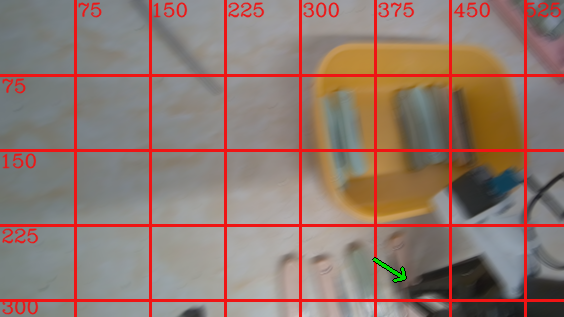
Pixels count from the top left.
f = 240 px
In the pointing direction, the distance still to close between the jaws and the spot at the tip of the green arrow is 135 mm.
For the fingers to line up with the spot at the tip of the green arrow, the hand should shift 110 mm right.
